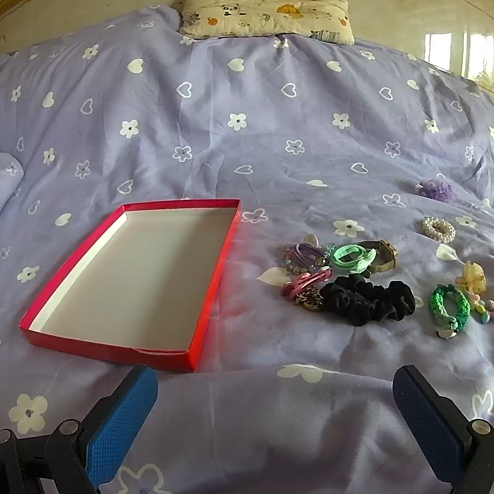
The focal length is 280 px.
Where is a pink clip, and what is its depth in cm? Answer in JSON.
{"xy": [305, 280], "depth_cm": 28.0}
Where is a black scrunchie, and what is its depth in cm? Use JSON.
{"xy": [353, 298], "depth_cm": 24.4}
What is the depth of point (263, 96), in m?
0.54
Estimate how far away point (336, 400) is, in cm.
15.8
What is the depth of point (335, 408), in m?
0.15
